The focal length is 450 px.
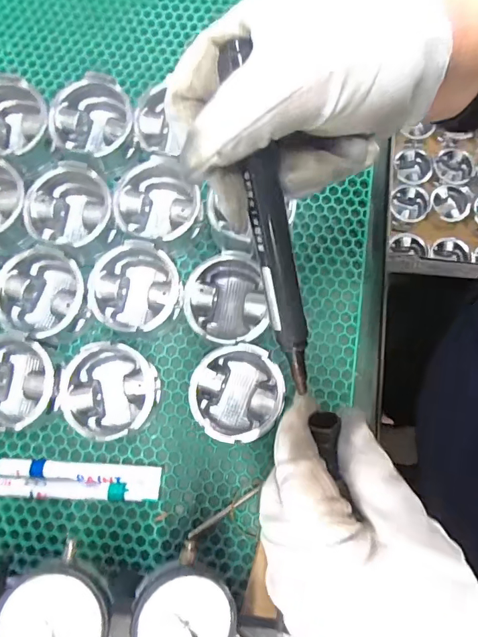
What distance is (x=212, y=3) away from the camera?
50.5cm

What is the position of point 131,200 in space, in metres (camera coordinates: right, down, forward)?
(-0.099, -0.108, 0.414)

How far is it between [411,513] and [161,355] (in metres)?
0.285

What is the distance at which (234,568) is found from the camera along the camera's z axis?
1.244 ft

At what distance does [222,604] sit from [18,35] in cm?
58.9

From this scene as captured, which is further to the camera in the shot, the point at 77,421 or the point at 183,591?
the point at 77,421

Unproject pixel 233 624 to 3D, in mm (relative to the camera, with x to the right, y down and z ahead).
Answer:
(-3, 169, 239)

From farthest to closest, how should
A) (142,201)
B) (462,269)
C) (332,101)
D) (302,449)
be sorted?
(462,269) > (142,201) > (302,449) > (332,101)

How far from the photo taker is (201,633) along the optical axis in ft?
0.768

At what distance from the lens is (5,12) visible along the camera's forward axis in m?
0.515

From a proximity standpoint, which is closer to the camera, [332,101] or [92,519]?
[332,101]

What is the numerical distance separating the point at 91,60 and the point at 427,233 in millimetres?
741

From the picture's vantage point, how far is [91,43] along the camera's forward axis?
19.79 inches

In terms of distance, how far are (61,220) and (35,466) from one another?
8.96 inches

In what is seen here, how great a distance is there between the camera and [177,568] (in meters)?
0.240

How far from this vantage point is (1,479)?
390mm

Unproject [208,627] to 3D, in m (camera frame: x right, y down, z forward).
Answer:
(-0.017, 0.168, 0.235)

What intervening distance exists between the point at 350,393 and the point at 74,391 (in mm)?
244

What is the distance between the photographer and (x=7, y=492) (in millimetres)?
387

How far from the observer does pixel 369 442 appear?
0.650 ft

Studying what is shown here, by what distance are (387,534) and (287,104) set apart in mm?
163

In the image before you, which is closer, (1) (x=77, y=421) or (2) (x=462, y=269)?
(1) (x=77, y=421)

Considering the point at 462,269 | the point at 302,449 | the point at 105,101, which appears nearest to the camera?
the point at 302,449
